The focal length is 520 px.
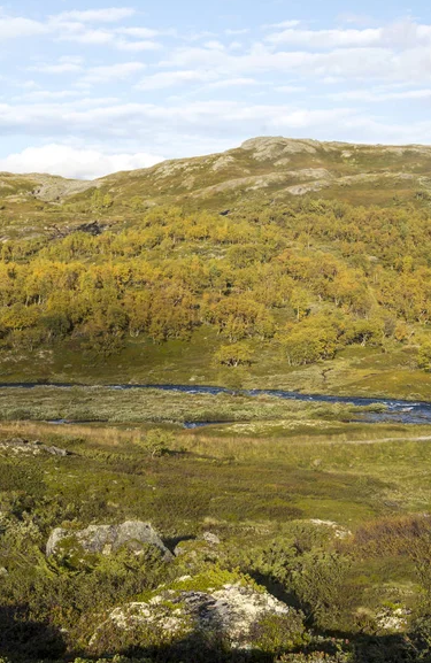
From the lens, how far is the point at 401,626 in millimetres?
15812

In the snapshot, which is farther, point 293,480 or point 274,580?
point 293,480

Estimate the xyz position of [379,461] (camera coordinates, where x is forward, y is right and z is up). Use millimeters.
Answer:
(52713, 16558, -13174)

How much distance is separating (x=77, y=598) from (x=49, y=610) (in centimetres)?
96

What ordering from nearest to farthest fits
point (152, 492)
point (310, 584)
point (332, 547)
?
1. point (310, 584)
2. point (332, 547)
3. point (152, 492)

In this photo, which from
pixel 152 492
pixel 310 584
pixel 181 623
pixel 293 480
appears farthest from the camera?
pixel 293 480

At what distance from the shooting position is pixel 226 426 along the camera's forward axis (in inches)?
3028

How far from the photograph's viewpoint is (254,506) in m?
31.6

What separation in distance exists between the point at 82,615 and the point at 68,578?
2.49 metres

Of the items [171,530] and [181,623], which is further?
[171,530]

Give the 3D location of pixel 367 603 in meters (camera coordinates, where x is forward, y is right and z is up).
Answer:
(17.60, 5.11, -9.20)

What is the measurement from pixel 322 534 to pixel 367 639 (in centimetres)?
1196

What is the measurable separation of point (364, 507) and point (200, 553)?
17.9 meters

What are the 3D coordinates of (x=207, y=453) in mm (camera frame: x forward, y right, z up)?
(56054, -867, -13170)

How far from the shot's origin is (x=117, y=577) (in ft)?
56.8

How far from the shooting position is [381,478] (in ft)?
149

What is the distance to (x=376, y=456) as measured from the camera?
54.5 meters

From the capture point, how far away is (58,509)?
25.1 metres

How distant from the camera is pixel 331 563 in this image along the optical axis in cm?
2117

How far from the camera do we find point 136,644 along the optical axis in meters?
12.8

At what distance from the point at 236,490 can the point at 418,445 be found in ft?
104

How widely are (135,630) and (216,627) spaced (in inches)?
82.4

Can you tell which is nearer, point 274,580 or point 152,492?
point 274,580
